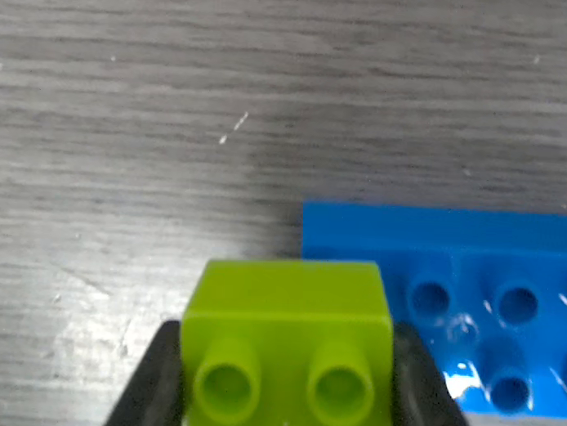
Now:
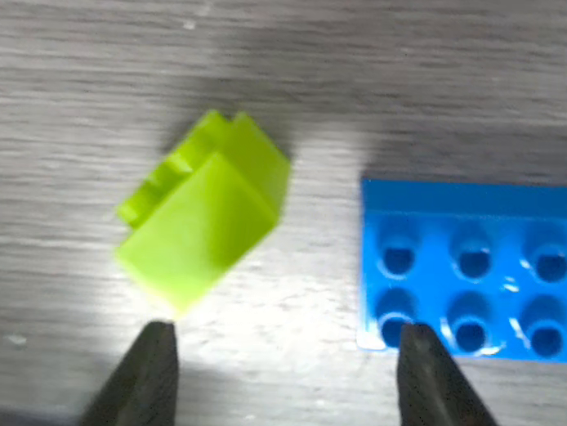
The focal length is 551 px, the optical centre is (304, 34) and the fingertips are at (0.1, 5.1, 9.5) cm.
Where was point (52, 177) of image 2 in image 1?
[54, 309]
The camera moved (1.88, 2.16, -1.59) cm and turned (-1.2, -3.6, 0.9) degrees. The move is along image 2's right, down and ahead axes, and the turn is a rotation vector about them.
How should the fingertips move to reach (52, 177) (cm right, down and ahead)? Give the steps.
In image 1: (54, 309)
Lens distortion: small
Without the rotation = (54, 309) rotated by (1.2, 3.6, -0.9) degrees = (101, 291)
Disparity in y = 291 - 177 = 114 px
Pixels from centre = 291 - 34 = 257 px
Depth = (focal length * move down - pixels from centre * move ahead) / disparity = (551 * 2.16 - 257 * (-1.59)) / 114 = (1190.16 - (-408.63)) / 114 = 1598.79 / 114 = 14.0 cm
Right of the camera: about -6.4 cm
Down from the camera: about 3.4 cm
From the fingertips = (right, down, depth) - fingertips = (-6.4, 3.4, 14.0) - (0.1, 5.1, 9.5) = (-6.5, -1.7, 4.5) cm
Between the fingers? no
